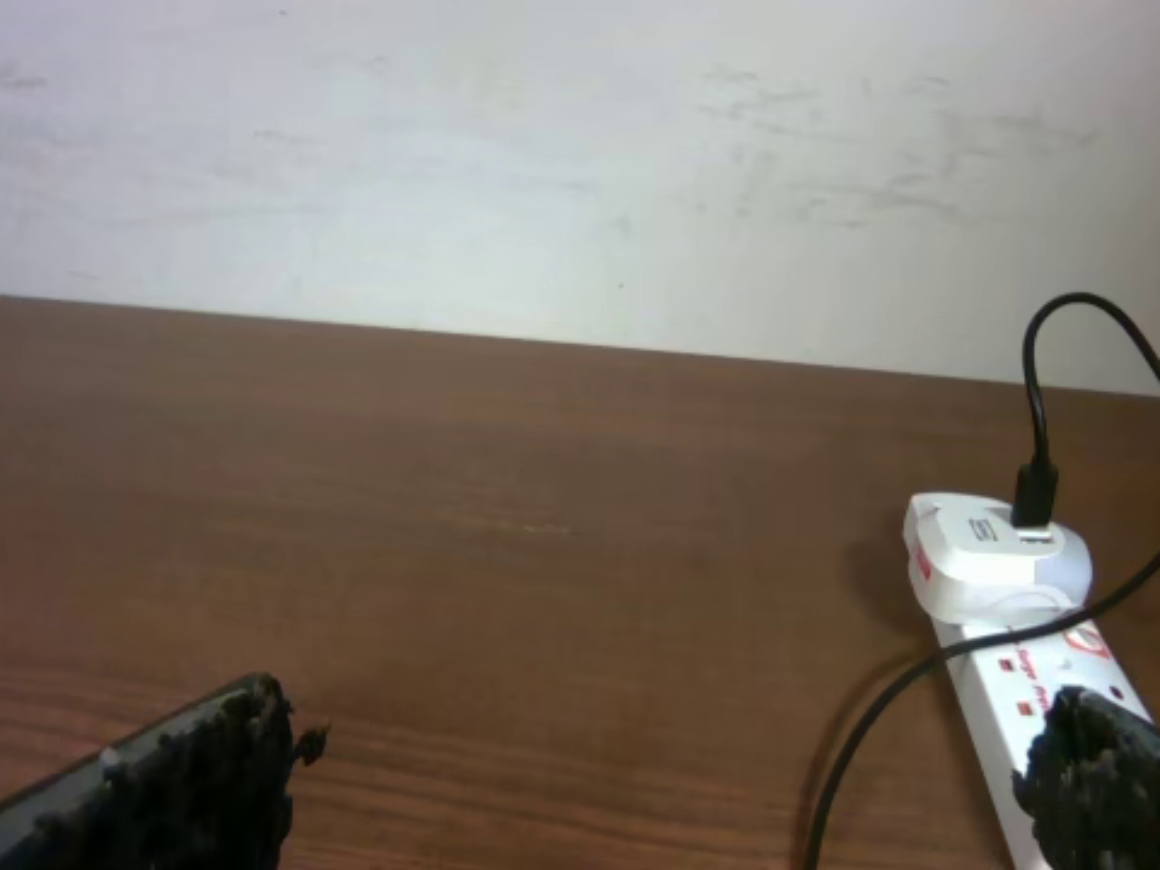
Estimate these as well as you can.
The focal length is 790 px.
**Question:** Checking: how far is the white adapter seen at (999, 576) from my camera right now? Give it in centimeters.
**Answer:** Around 32.3 cm

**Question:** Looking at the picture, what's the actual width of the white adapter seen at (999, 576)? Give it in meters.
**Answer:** Around 0.073 m

